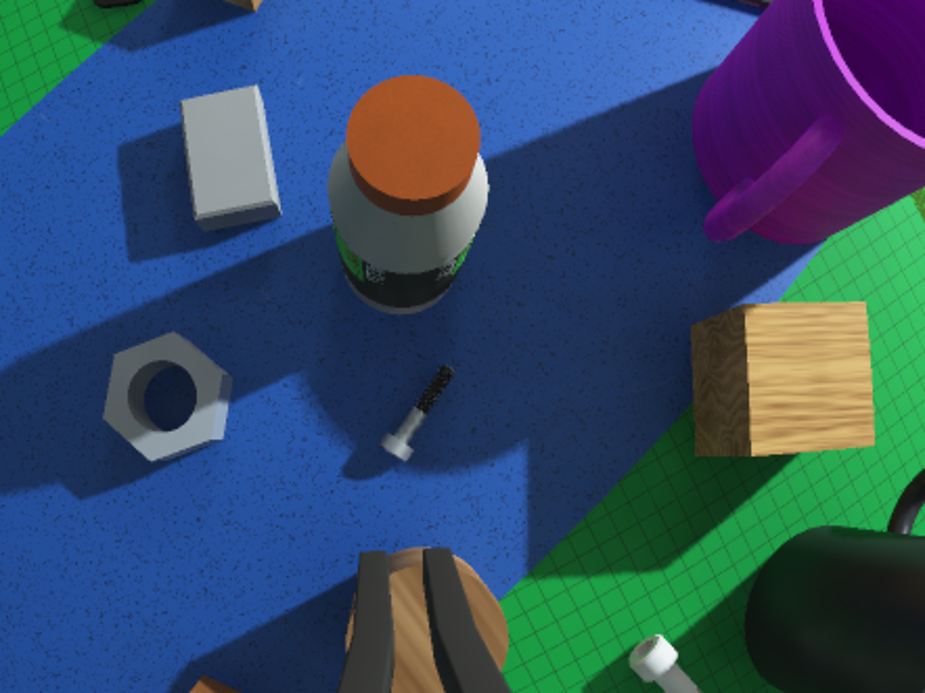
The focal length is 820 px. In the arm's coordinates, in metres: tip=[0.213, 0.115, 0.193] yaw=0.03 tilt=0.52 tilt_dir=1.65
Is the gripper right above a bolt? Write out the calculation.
Bolt: at (415, 417)
Where the gripper would land: (395, 524)
Offset right in the picture ≈ 0.008 m
Offset up in the picture ≈ 0.037 m
Picture right, in the arm's axes = (cos(yaw), sin(yaw)) = (cos(0.03), sin(0.03)) = (1.000, 0.030)
Picture up, in the arm's axes = (-sin(yaw), cos(yaw)) = (-0.030, 1.000)
Move = offset right × picture right + offset up × picture up = 0.008 × (1.000, 0.030) + 0.037 × (-0.030, 1.000) = (0.007, 0.037) m
New position = tip + move = (0.213, 0.115) + (0.007, 0.037) = (0.220, 0.152) m
Distance to move = √(0.007² + 0.037²) = 0.038 m
Lined up (within 0.02 m)? 0.038 ≥ 0.02, so no
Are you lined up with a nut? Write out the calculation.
Nut: at (134, 388)
Where the gripper would land: (395, 524)
Offset right in the picture ≈ -0.089 m
Offset up in the picture ≈ 0.051 m
Picture right, in the arm's axes = (cos(yaw), sin(yaw)) = (cos(0.03), sin(0.03)) = (1.000, 0.030)
Picture up, in the arm's axes = (-sin(yaw), cos(yaw)) = (-0.030, 1.000)
Move = offset right × picture right + offset up × picture up = -0.089 × (1.000, 0.030) + 0.051 × (-0.030, 1.000) = (-0.091, 0.048) m
New position = tip + move = (0.213, 0.115) + (-0.091, 0.048) = (0.122, 0.163) m
Distance to move = √((-0.091)² + 0.048²) = 0.103 m
Lined up (within 0.02 m)? 0.103 ≥ 0.02, so no
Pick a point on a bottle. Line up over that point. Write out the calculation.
Bottle: at (407, 193)
Where the gripper would land: (395, 524)
Offset right in the picture ≈ 0.003 m
Offset up in the picture ≈ 0.082 m
Picture right, in the arm's axes = (cos(yaw), sin(yaw)) = (cos(0.03), sin(0.03)) = (1.000, 0.030)
Picture up, in the arm's axes = (-sin(yaw), cos(yaw)) = (-0.030, 1.000)
Move = offset right × picture right + offset up × picture up = 0.003 × (1.000, 0.030) + 0.082 × (-0.030, 1.000) = (0.001, 0.082) m
New position = tip + move = (0.213, 0.115) + (0.001, 0.082) = (0.214, 0.197) m
Distance to move = √(0.001² + 0.082²) = 0.082 m
Lined up to begin with (within 0.02 m)? 0.082 ≥ 0.02, so no
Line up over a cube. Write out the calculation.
Cube: at (783, 379)
Where the gripper would land: (395, 524)
Offset right in the picture ≈ 0.124 m
Offset up in the picture ≈ 0.038 m
Picture right, in the arm's axes = (cos(yaw), sin(yaw)) = (cos(0.03), sin(0.03)) = (1.000, 0.030)
Picture up, in the arm's axes = (-sin(yaw), cos(yaw)) = (-0.030, 1.000)
Move = offset right × picture right + offset up × picture up = 0.124 × (1.000, 0.030) + 0.038 × (-0.030, 1.000) = (0.123, 0.042) m
New position = tip + move = (0.213, 0.115) + (0.123, 0.042) = (0.336, 0.157) m
Distance to move = √(0.123² + 0.042²) = 0.130 m
Lined up to begin with (within 0.02 m)? 0.130 ≥ 0.02, so no
